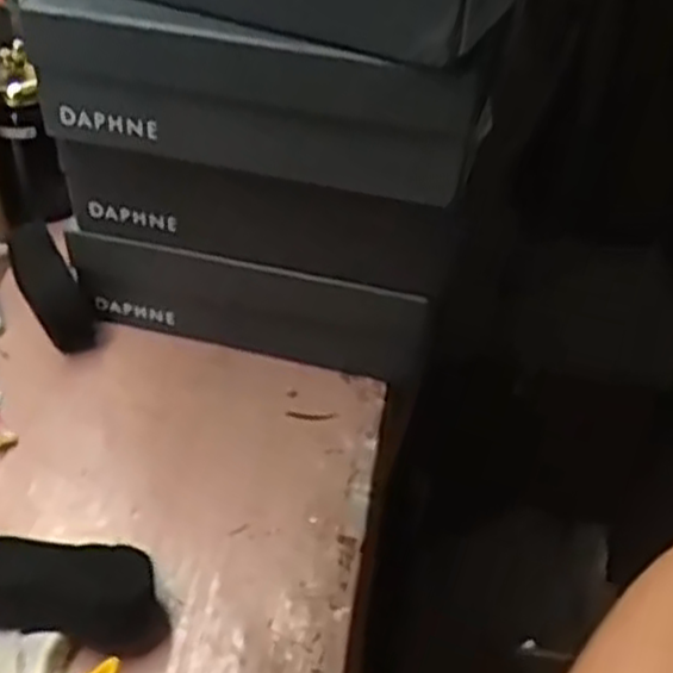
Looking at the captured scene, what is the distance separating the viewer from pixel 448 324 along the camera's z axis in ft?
3.509

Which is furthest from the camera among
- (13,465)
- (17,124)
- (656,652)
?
(17,124)

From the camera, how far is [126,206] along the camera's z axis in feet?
2.234

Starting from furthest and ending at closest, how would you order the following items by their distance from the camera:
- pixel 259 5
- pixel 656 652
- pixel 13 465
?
pixel 13 465 → pixel 259 5 → pixel 656 652

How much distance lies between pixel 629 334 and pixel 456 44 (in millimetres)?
545

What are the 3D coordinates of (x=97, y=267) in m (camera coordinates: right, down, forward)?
(-0.195, -0.056, 0.732)

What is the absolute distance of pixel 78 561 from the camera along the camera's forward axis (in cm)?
56.5

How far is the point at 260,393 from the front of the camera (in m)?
0.722

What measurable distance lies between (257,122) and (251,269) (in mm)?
133

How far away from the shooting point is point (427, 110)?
54.8 cm

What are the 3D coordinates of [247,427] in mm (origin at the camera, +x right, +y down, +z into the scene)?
(-70, 71, 704)

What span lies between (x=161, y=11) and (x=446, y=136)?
7.52 inches

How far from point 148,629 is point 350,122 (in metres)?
0.341

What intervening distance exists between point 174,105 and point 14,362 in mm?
275

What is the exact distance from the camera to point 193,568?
59.9 centimetres

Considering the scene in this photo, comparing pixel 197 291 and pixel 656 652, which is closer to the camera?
pixel 656 652

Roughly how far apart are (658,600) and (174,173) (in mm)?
426

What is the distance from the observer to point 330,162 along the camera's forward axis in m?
0.588

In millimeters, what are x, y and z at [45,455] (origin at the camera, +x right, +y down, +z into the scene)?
(-220, 90, 673)

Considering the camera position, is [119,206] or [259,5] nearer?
[259,5]

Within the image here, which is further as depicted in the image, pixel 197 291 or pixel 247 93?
pixel 197 291

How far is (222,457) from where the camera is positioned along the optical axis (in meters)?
0.678

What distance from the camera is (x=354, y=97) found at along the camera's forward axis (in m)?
0.555
